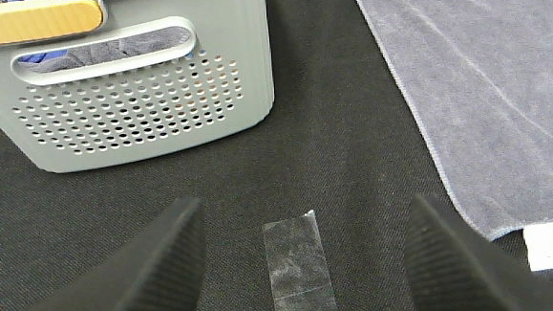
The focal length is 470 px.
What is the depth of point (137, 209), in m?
0.41
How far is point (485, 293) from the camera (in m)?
0.08
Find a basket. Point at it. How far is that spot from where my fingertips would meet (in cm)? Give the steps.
Where the fingertips would meet: pixel (303, 230), depth: about 12.1 cm
Basket: pixel (194, 93), depth: about 38.4 cm
Forward = object depth - fingertip depth = 38.4 - 12.1 = 26.3 cm
Right of the fingertips: about -8.9 cm
Down from the fingertips: about -4.2 cm
Distance = sqrt(forward^2 + right^2 + down^2) = sqrt(26.3^2 + (-8.9)^2 + (-4.2)^2) = 28.1 cm
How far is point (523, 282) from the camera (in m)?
0.08
